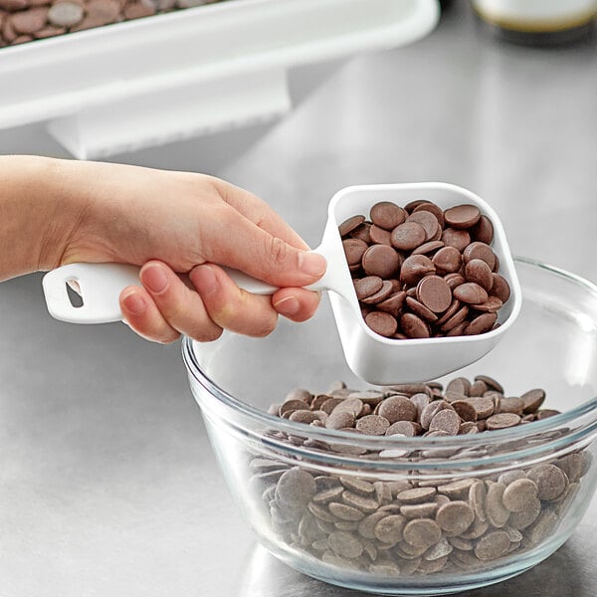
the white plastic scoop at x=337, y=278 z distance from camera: 0.695 m
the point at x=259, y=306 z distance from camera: 0.696 m
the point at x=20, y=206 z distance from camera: 0.704 m
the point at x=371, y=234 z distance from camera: 0.725 m
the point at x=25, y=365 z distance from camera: 0.855 m
